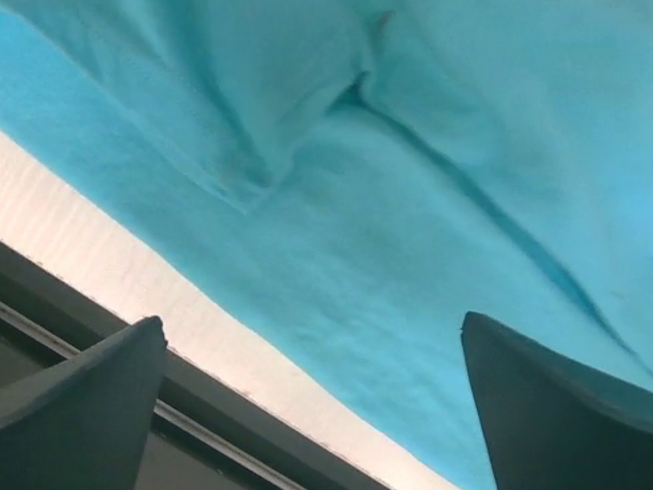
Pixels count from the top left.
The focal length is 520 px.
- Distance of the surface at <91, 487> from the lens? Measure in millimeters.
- 98mm.
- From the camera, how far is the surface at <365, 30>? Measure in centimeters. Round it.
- About 19cm.
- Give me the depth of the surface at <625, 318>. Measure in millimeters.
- I'd say 229mm.
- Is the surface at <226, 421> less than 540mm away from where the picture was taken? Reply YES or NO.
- YES.
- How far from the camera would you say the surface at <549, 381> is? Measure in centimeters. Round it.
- 9cm or so.
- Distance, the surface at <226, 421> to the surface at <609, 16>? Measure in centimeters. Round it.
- Roughly 23cm.
